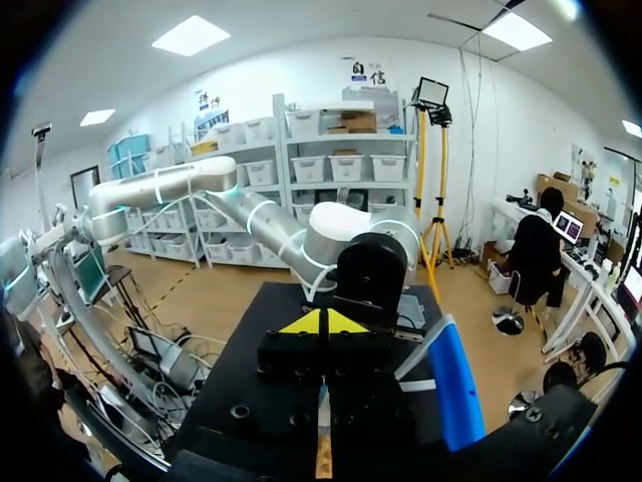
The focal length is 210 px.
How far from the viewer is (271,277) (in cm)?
216.7

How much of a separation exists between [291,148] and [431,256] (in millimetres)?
1707

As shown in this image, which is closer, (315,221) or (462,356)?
(462,356)

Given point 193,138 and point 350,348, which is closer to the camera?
point 350,348

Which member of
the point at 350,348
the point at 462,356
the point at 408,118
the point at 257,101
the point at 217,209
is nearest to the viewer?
the point at 350,348

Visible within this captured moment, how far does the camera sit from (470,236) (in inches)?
87.64

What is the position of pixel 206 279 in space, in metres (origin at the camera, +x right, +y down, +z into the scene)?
(-1.385, 0.524, 2.147)

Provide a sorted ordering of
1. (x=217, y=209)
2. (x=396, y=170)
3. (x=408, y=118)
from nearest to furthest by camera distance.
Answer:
(x=217, y=209)
(x=396, y=170)
(x=408, y=118)

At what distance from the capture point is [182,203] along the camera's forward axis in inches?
82.90

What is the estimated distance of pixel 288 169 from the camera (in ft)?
5.908

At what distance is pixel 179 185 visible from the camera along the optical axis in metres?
0.462

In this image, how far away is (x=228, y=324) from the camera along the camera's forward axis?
154.4cm

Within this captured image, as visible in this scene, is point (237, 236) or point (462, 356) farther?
point (237, 236)

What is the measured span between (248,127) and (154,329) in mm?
2100

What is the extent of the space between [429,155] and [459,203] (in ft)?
2.269

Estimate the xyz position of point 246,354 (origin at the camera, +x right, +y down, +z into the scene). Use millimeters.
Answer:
(-233, 354, 520)

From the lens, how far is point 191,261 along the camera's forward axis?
2.518m

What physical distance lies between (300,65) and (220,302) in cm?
263.9

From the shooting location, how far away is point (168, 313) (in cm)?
157.5

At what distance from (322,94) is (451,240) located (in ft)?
7.428

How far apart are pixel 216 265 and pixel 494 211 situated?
11.257ft

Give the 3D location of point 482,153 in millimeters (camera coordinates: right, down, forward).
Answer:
(1835, -953, 1843)

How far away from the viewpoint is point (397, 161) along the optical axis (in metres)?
1.610
